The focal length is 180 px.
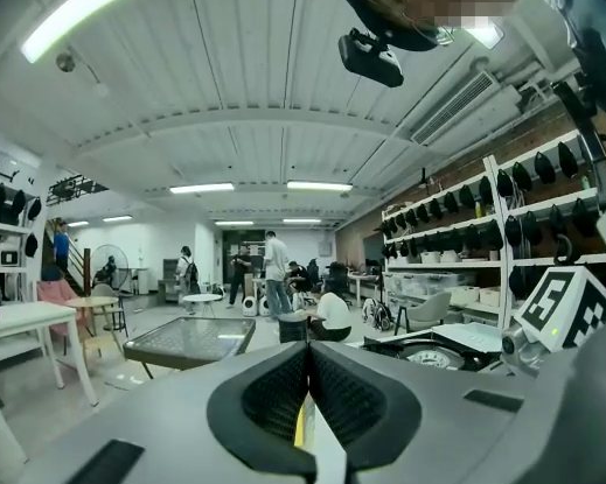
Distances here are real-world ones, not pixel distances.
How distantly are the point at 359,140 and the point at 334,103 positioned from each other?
2.818 feet

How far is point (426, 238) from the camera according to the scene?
209.2 centimetres

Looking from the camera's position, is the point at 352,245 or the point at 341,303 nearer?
the point at 341,303

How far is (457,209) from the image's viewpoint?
1612 millimetres

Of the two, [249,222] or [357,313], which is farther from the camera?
[249,222]

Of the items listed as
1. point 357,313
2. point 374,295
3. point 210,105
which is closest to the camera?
point 210,105

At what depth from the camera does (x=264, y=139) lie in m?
2.494

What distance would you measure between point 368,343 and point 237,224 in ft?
16.742

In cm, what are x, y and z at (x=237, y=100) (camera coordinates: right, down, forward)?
(-76.4, -167.8, 173.1)

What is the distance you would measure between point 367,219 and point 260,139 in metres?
3.412

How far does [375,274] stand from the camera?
4155mm

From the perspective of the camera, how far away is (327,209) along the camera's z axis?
503.5cm

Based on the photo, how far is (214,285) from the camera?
15.972 ft

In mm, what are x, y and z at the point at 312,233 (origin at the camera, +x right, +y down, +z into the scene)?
(280, -249, 5296)

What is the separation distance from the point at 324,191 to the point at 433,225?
8.712 feet

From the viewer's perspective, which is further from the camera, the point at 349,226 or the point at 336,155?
the point at 349,226

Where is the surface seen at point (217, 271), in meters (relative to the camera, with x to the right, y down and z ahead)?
(-2.587, 0.861, 5.005)

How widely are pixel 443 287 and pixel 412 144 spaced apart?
2.026 m

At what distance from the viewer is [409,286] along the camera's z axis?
2.330 m

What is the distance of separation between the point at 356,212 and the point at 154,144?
4836mm

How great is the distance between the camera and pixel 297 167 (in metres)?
3.357

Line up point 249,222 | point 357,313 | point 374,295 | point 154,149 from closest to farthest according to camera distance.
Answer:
point 154,149
point 357,313
point 374,295
point 249,222

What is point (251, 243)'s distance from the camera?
16.534 feet
